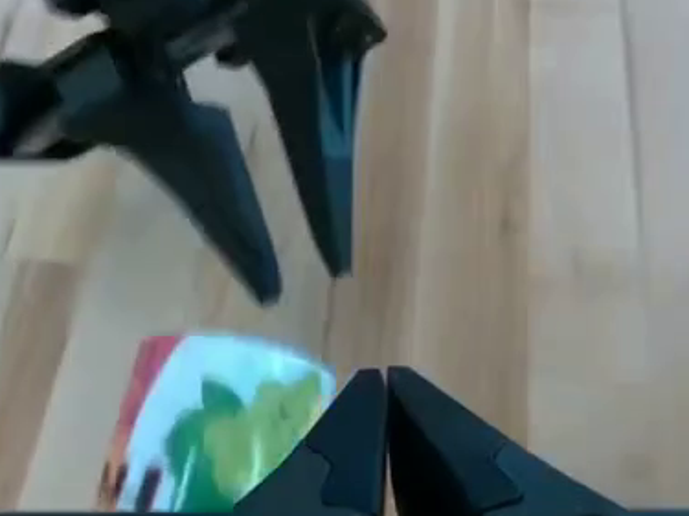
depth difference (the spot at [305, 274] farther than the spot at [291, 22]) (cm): 7.8
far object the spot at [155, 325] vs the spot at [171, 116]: spot at [155, 325]
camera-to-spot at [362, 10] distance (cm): 18.5
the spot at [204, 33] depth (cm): 16.5
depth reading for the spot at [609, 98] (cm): 27.1
